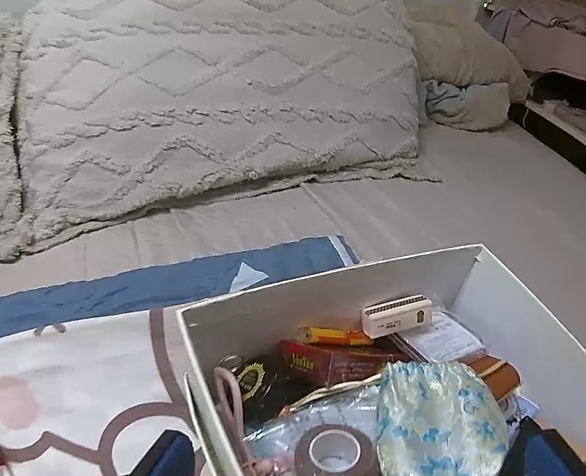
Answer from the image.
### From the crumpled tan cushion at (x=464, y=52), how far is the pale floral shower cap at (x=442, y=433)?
roughly 94.9 cm

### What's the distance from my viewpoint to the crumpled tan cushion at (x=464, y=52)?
That's 85.9 cm.

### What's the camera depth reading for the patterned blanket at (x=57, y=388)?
Roughly 26.3 cm from the viewpoint.

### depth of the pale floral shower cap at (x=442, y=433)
19.6 cm or so.

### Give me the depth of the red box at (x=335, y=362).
Estimated at 25.0 cm.

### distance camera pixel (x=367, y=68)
62.5 cm from the camera.

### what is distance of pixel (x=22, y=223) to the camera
It's about 44.4 cm away.

